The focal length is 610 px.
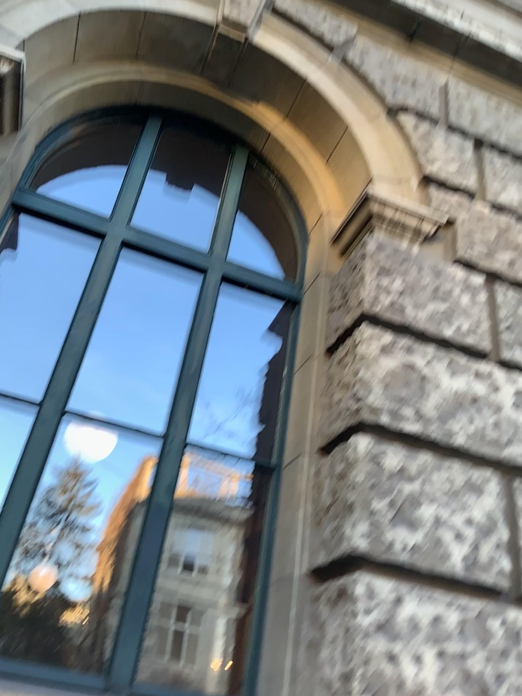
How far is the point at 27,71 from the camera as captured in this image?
9.64 feet

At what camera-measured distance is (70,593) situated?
2304 millimetres

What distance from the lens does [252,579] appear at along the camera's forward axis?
260 centimetres

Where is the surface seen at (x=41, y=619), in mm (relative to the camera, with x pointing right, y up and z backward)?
(-805, -997, -2251)

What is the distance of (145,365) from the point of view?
289cm

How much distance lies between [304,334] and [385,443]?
0.91 meters

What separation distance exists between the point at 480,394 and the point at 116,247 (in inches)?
72.9

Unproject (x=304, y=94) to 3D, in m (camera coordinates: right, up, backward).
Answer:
(0.25, 1.44, -3.50)

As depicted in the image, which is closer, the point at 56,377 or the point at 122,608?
the point at 122,608

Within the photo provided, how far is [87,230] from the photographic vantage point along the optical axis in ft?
10.2

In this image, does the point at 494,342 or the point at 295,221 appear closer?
the point at 494,342

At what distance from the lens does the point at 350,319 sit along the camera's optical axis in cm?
274

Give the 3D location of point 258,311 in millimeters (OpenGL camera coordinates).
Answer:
(-16, 202, -3365)

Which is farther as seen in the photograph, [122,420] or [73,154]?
[73,154]

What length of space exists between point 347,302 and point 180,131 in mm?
1722

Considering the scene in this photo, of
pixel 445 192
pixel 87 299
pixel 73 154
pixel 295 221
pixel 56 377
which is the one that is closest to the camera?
pixel 56 377

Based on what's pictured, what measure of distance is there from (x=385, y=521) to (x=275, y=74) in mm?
2574

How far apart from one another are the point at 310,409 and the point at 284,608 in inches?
33.0

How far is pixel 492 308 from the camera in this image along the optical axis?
2.82 m

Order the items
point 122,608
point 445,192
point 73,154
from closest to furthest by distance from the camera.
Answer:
1. point 122,608
2. point 445,192
3. point 73,154

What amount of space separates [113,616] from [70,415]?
0.82 meters

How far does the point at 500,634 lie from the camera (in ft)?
6.91

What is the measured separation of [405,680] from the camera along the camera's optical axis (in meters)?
1.90
